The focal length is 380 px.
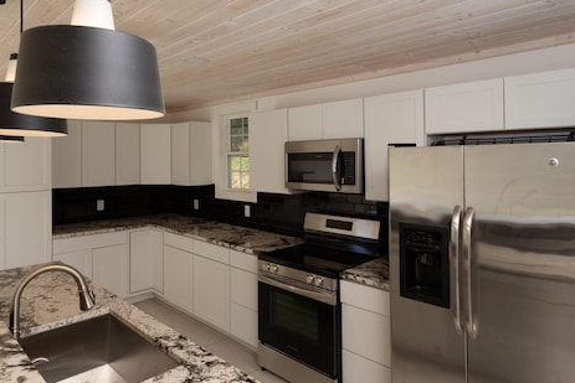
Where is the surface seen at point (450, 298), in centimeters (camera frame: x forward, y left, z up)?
(198, -82, -54)

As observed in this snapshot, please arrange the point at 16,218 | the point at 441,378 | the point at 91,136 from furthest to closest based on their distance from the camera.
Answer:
the point at 91,136 → the point at 16,218 → the point at 441,378

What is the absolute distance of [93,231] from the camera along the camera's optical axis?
159 inches

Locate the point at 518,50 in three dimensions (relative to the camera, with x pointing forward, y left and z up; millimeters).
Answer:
(2410, -1418, 872)

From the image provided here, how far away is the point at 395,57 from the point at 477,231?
1403 millimetres

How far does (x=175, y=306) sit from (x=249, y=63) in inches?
110

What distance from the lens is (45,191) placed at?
12.2 feet

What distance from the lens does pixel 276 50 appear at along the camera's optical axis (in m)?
2.49

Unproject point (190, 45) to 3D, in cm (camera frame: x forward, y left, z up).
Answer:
(239, 61, 92)

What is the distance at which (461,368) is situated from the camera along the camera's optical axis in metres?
1.96

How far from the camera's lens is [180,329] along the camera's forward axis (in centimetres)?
376

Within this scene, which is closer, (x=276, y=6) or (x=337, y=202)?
(x=276, y=6)

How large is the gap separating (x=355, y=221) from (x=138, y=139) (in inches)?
118

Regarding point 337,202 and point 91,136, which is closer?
point 337,202

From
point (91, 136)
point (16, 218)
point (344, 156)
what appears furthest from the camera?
point (91, 136)

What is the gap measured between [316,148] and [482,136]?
1137 mm

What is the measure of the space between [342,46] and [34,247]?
338cm

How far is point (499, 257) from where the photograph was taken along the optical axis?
1832 millimetres

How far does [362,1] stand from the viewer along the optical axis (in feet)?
5.79

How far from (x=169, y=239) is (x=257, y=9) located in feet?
9.90

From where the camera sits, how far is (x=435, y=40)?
2338 millimetres

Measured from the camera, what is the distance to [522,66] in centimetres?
241

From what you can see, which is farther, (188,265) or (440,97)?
(188,265)
